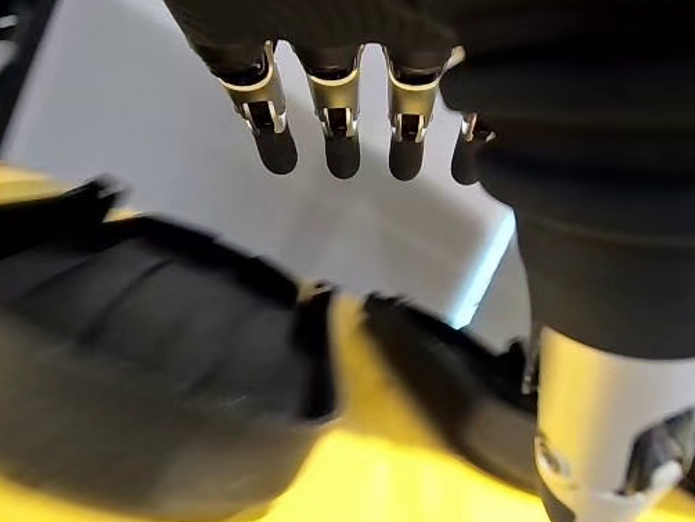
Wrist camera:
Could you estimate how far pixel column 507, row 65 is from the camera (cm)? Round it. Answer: 6 centimeters.
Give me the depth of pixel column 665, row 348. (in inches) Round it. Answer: 2 inches.
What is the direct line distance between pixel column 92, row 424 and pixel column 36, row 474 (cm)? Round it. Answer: 2 centimeters.
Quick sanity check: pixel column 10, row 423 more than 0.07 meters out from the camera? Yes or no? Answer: Yes.
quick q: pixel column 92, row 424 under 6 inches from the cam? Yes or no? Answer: Yes.
